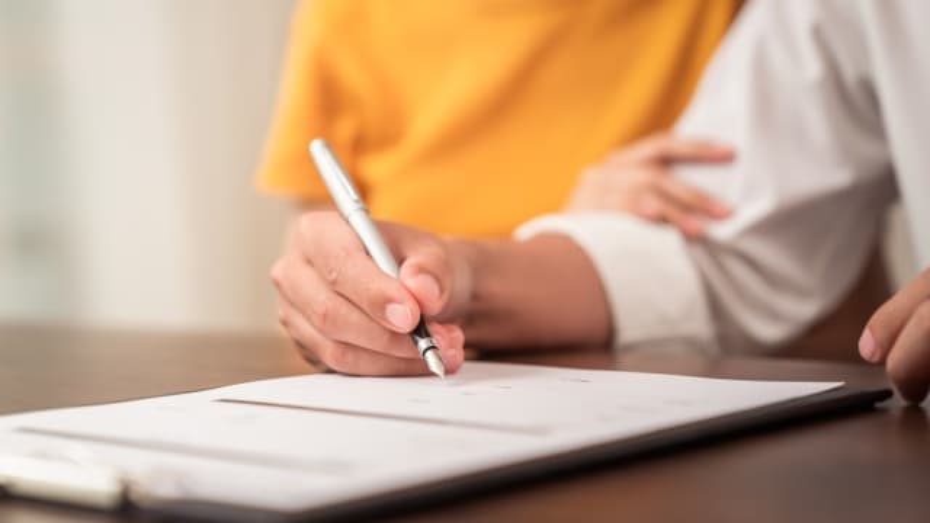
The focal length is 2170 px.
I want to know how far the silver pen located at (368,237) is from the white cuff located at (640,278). roughly 0.26 meters
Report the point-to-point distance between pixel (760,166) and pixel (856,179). roughly 0.07 meters
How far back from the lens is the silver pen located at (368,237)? roughly 0.99 meters
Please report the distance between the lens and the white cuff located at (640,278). roughly 1.21 meters
